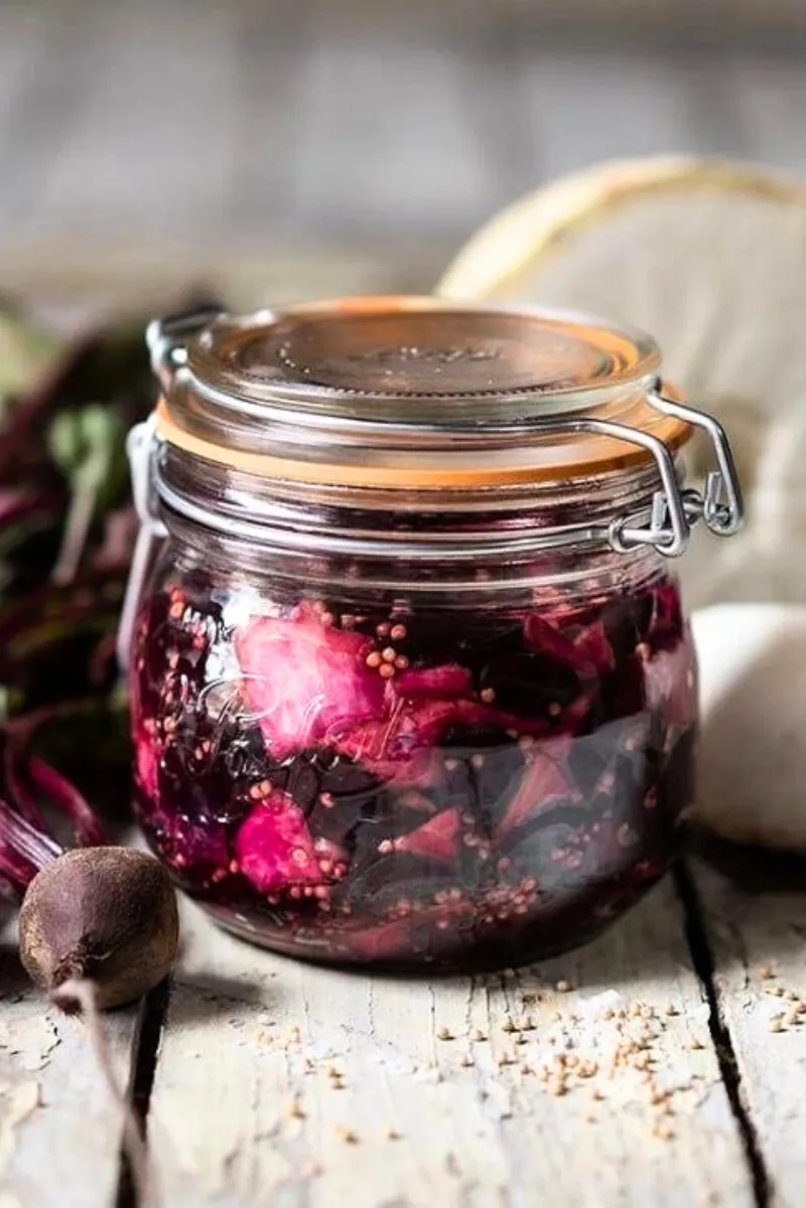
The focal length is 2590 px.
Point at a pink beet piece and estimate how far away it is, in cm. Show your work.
Location: (306, 681)
Endpoints: (236, 645), (379, 717)
Size in the image = √((379 - 236)² + (717 - 645)²) = 160 px
Actual size ≈ 2.8 cm
Distance = focal length × actual size / size in the image = 2590 × 2.8 / 160 = 45.3 cm
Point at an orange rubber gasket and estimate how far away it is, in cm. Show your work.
Location: (428, 475)
Endpoints: (163, 439), (689, 435)
Size in the image = √((689 - 163)² + (439 - 435)²) = 526 px
Actual size ≈ 9.3 cm
Distance = focal length × actual size / size in the image = 2590 × 9.3 / 526 = 45.8 cm
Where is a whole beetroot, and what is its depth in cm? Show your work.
Location: (99, 924)
Endpoints: (19, 953), (175, 896)
Size in the image = √((175 - 19)² + (953 - 896)²) = 166 px
Actual size ≈ 2.9 cm
Distance = focal length × actual size / size in the image = 2590 × 2.9 / 166 = 45.2 cm
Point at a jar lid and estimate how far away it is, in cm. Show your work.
Location: (410, 393)
Endpoints: (163, 383), (685, 417)
Size in the image = √((685 - 163)² + (417 - 383)²) = 523 px
Actual size ≈ 9.6 cm
Distance = focal length × actual size / size in the image = 2590 × 9.6 / 523 = 47.5 cm
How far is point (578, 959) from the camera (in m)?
0.494
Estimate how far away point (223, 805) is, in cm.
47.3
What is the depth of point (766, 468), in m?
0.620
